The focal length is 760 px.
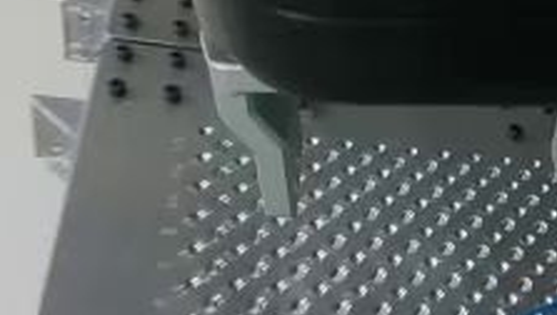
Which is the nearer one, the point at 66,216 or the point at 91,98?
the point at 66,216

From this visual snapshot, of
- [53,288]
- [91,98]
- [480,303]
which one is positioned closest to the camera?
[53,288]

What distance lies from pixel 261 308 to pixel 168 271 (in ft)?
0.153

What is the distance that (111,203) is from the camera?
388 mm

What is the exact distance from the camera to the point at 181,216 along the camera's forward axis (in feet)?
1.274

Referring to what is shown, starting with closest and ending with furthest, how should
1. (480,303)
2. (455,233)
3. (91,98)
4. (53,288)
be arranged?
(53,288), (480,303), (455,233), (91,98)

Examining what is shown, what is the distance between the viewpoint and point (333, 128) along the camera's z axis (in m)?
0.447

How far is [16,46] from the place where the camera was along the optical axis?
505mm

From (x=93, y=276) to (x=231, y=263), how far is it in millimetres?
62

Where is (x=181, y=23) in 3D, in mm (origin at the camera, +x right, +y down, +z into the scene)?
(-60, -84, 488)

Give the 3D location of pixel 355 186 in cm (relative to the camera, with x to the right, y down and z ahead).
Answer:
(4.3, 1.6, 41.8)

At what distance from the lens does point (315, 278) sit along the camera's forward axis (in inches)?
14.66

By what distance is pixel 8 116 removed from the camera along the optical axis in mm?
456

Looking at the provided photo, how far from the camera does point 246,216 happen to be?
39.5cm

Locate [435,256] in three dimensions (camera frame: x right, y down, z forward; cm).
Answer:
(8.2, 5.2, 39.3)

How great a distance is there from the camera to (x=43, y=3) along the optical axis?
541mm

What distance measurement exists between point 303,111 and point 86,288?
16.4 centimetres

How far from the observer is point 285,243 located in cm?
38.5

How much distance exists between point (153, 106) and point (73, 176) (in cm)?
6.5

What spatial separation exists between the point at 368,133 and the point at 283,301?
0.131 meters

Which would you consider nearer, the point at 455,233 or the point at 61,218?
the point at 61,218

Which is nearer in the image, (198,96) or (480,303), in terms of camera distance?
(480,303)
